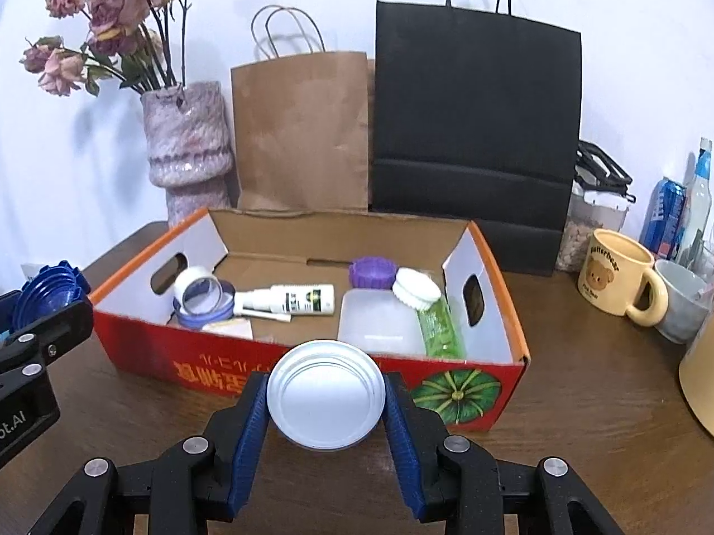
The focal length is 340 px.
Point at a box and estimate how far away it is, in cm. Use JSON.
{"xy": [254, 250], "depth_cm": 42.8}
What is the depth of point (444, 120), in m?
0.33
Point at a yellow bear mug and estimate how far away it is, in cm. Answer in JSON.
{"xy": [617, 270], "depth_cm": 28.4}
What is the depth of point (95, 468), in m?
0.06
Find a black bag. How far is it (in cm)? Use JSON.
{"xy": [478, 96], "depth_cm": 30.9}
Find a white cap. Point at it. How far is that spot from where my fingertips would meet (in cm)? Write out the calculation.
Where the fingertips would meet: at (329, 384), depth ≈ 12.9 cm
White cap: at (416, 290), depth ≈ 26.7 cm
Ahead = object depth - fingertip depth = 26.7 - 12.9 = 13.8 cm
Right of the fingertips ≈ 7.0 cm
Down from the fingertips ≈ -3.6 cm
Distance = √(ahead² + right² + down²) = √(13.8² + 7.0² + (-3.6)²) = 15.9 cm
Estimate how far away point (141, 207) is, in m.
0.61
